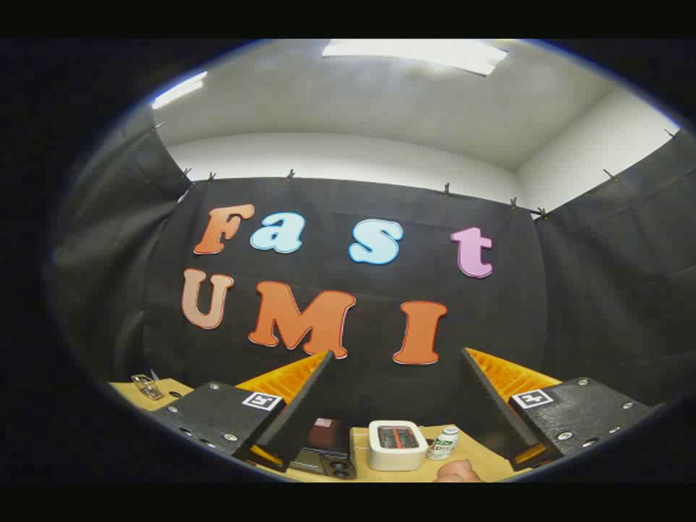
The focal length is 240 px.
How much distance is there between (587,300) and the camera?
0.531 metres

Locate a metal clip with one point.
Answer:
(144,386)

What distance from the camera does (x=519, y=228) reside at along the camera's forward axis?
2.846ft

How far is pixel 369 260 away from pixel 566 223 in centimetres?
91.1

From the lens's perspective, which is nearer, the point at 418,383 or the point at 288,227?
the point at 418,383

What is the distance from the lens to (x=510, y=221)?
883 mm

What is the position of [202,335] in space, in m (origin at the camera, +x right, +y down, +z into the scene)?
(-0.608, 0.321, 0.784)

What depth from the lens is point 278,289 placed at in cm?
81.5

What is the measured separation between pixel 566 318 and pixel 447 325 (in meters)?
0.527

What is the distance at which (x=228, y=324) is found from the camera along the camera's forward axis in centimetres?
79.0

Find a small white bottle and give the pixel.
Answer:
(444, 441)

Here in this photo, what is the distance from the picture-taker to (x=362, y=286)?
31.48 inches

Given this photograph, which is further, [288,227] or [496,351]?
[288,227]

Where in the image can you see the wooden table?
(470, 455)

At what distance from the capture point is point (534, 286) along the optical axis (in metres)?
0.751

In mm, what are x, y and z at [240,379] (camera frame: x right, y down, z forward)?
(-423, 474, 702)

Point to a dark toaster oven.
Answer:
(325,449)

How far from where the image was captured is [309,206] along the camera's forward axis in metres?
0.955

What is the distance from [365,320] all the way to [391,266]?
23.6cm

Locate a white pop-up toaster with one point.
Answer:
(397,444)

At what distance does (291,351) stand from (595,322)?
3.626 ft
